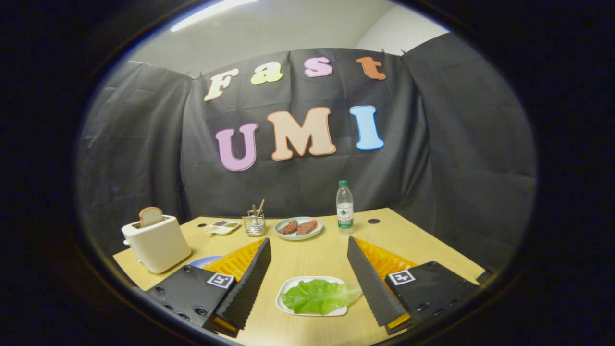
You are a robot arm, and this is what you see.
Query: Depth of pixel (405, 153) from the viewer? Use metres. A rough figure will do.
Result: 0.83
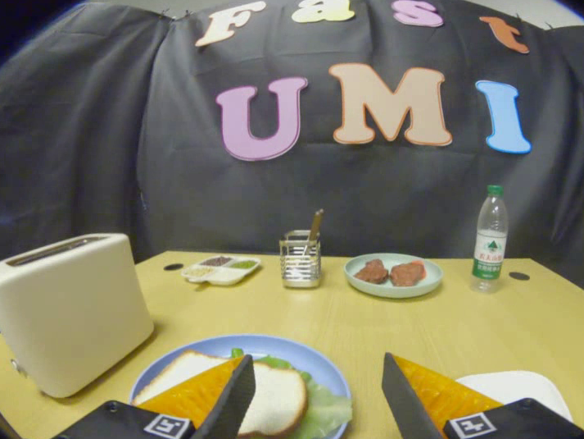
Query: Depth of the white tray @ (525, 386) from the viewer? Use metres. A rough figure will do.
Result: 0.14
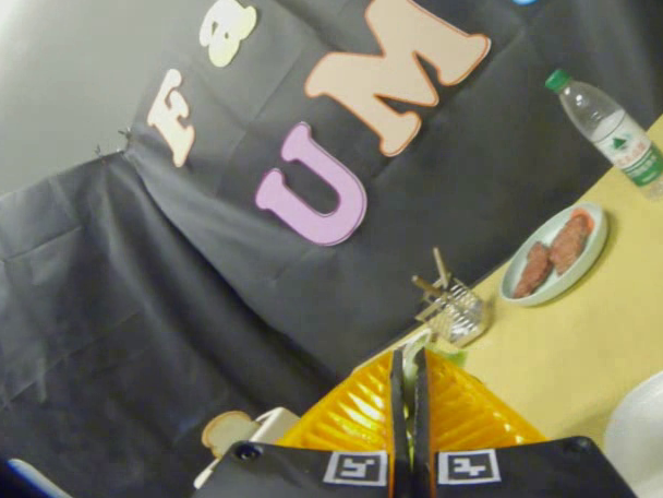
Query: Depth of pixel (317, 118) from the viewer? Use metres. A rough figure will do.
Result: 0.88
